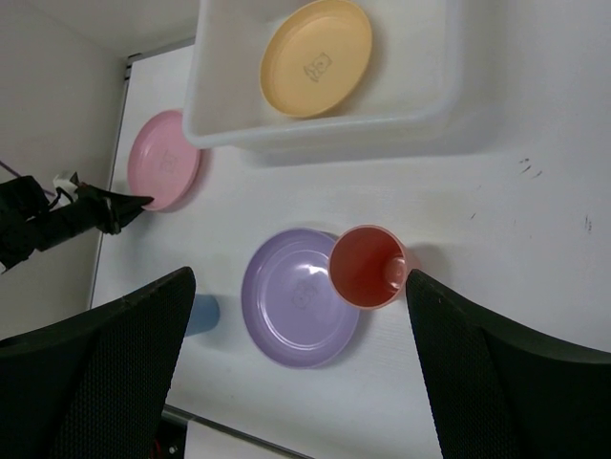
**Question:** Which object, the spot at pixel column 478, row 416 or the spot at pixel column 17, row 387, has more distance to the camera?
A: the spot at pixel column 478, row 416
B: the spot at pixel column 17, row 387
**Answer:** A: the spot at pixel column 478, row 416

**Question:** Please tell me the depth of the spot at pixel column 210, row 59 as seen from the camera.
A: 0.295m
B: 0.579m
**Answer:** B: 0.579m

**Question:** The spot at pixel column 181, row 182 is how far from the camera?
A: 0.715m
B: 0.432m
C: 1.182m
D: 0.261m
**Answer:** A: 0.715m

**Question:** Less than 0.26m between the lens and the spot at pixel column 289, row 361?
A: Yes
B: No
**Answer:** B: No

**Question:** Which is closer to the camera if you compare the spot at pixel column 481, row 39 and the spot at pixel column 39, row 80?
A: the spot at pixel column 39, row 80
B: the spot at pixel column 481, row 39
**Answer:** B: the spot at pixel column 481, row 39

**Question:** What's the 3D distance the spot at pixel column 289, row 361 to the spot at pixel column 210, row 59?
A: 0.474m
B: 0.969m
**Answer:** A: 0.474m

